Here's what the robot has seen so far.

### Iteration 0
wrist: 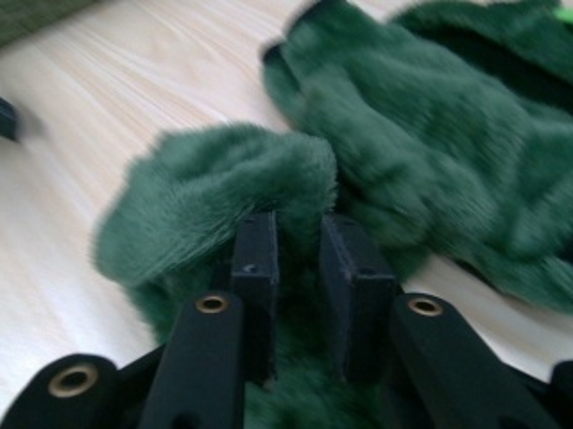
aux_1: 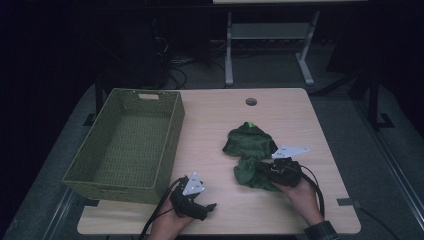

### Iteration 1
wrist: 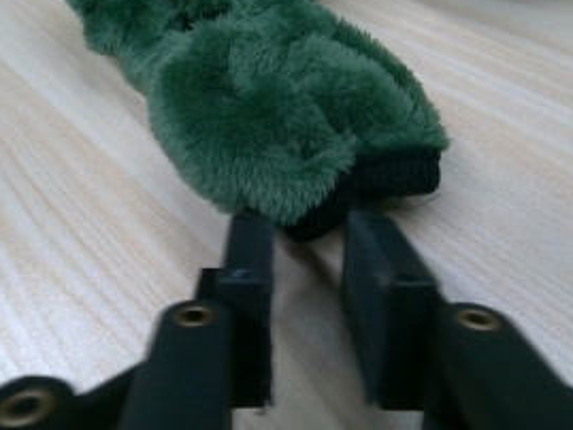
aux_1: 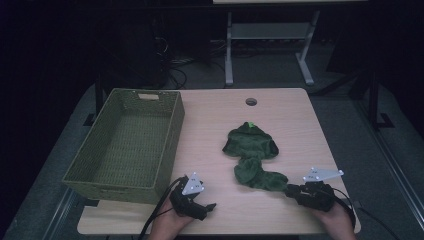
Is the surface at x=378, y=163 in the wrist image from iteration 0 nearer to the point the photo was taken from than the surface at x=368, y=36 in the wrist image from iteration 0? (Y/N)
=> Y
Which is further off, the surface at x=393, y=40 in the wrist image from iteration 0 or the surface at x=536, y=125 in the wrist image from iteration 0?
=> surface at x=393, y=40 in the wrist image from iteration 0
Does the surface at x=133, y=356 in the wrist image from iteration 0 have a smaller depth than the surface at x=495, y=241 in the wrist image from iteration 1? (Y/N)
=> N
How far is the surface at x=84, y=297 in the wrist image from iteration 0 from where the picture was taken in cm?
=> 15.9
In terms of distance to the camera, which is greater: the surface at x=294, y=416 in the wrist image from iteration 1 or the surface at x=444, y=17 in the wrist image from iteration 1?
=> surface at x=444, y=17 in the wrist image from iteration 1
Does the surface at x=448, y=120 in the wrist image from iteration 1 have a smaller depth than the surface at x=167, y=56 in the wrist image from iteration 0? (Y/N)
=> Y
